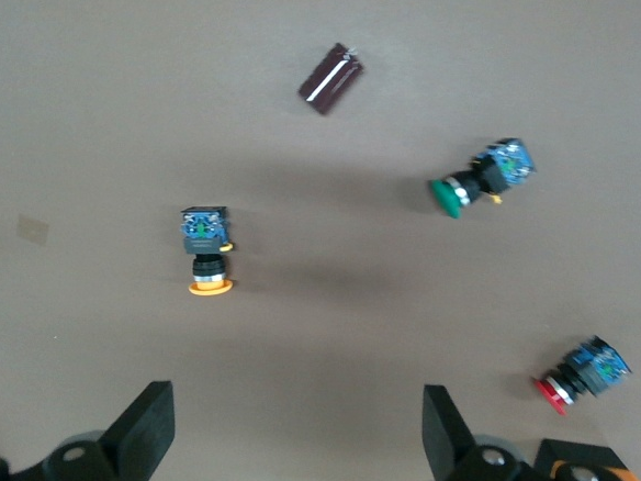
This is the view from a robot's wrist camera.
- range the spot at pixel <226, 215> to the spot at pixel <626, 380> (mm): 432
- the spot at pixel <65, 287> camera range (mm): 430
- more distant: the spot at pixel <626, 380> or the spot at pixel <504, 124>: spot at pixel <626, 380>
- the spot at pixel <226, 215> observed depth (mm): 399
